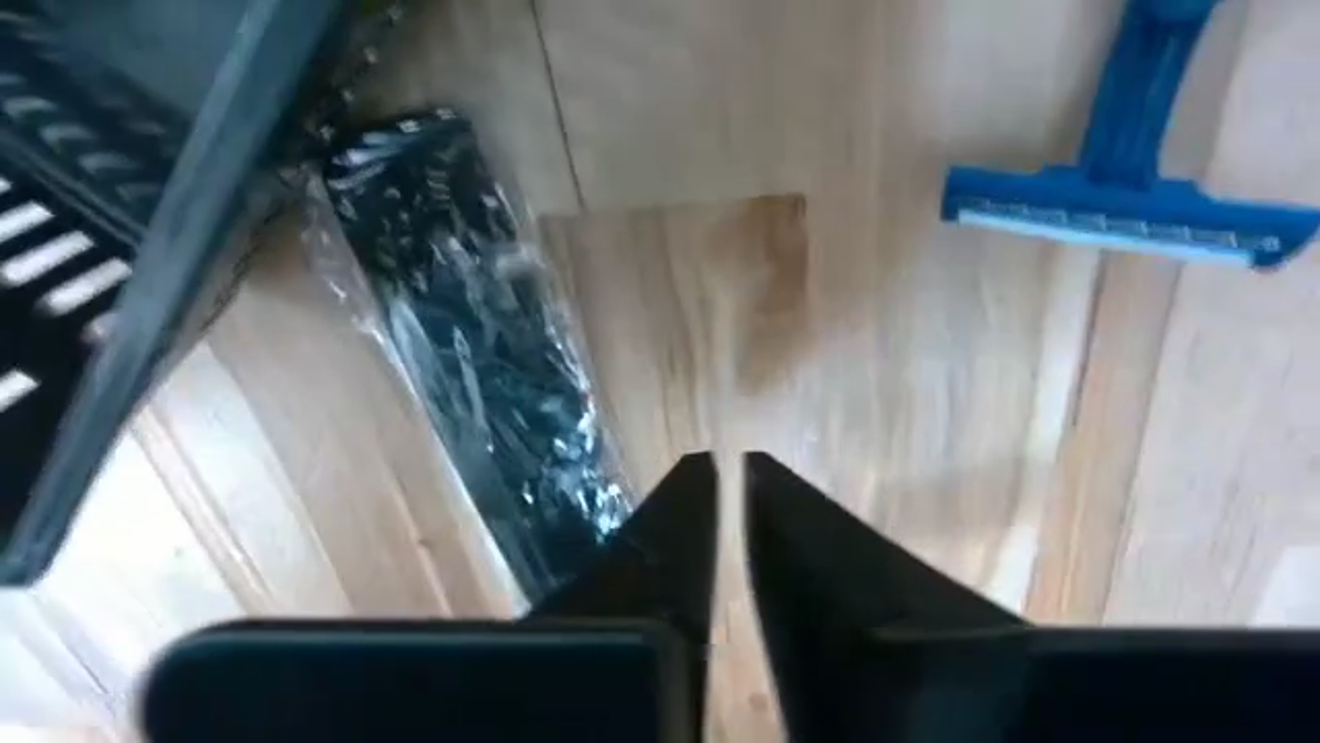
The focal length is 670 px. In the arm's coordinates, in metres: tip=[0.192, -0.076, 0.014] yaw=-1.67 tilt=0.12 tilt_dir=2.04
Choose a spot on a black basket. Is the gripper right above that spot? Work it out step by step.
Black basket: pixel (153, 85)
Going straight down, the gripper lands at: (728, 450)
Offset right in the picture ≈ -0.085 m
Offset up in the picture ≈ 0.063 m
Picture right, in the arm's axes = (cos(yaw), sin(yaw)) = (cos(-1.67), sin(-1.67)) = (-0.099, -0.995)
Picture up, in the arm's axes = (-sin(yaw), cos(yaw)) = (0.995, -0.099)
Move = offset right × picture right + offset up × picture up = -0.085 × (-0.099, -0.995) + 0.063 × (0.995, -0.099) = (0.071, 0.078) m
Goal = tip + move = (0.192, -0.076) + (0.071, 0.078) = (0.263, 0.002) m
Length of the move = √(0.071² + 0.078²) = 0.105 m
Lined up (within 0.02 m)? 0.105 ≥ 0.02, so no
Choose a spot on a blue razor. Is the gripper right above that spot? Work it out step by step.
Blue razor: pixel (1102, 203)
Going straight down, the gripper lands at: (728, 450)
Offset right in the picture ≈ 0.049 m
Offset up in the picture ≈ 0.047 m
Picture right, in the arm's axes = (cos(yaw), sin(yaw)) = (cos(-1.67), sin(-1.67)) = (-0.099, -0.995)
Picture up, in the arm's axes = (-sin(yaw), cos(yaw)) = (0.995, -0.099)
Move = offset right × picture right + offset up × picture up = 0.049 × (-0.099, -0.995) + 0.047 × (0.995, -0.099) = (0.042, -0.053) m
Goal = tip + move = (0.192, -0.076) + (0.042, -0.053) = (0.234, -0.129) m
Length of the move = √(0.042² + (-0.053)²) = 0.068 m
Lined up (within 0.02 m)? 0.068 ≥ 0.02, so no
